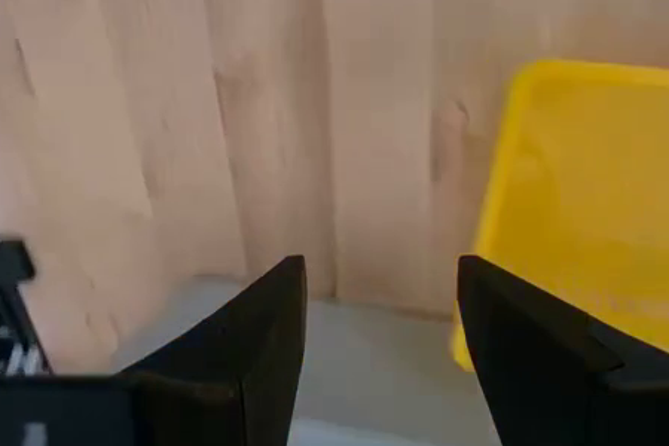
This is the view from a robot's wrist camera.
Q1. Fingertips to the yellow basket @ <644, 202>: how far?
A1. 14.2 centimeters in a straight line.

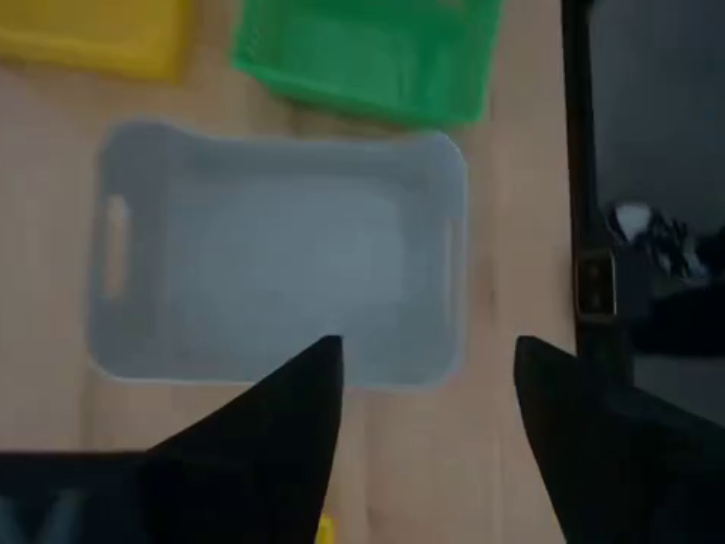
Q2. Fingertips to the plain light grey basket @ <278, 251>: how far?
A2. 24.3 centimeters in a straight line.

